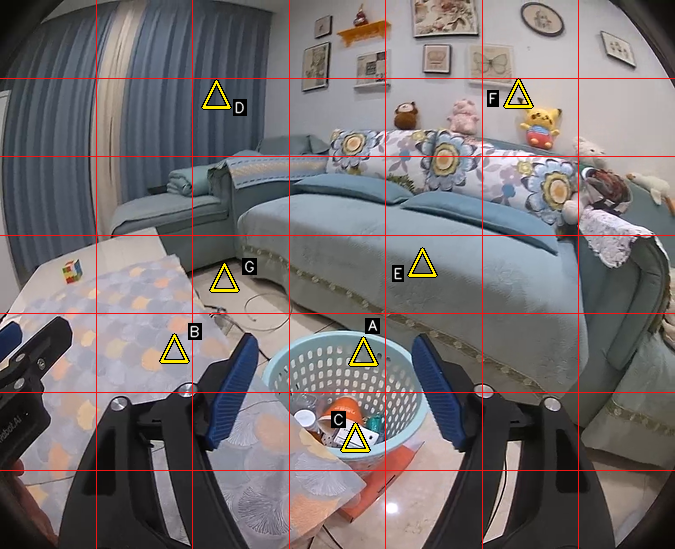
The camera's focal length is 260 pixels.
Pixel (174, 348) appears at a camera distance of 33 cm.
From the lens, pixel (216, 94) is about 185 cm away.
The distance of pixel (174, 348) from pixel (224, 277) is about 115 cm.
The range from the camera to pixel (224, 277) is 140 cm.
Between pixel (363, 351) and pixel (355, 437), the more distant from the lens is pixel (363, 351).
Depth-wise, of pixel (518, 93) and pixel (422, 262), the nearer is pixel (422, 262).
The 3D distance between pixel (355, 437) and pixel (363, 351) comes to 21 cm.
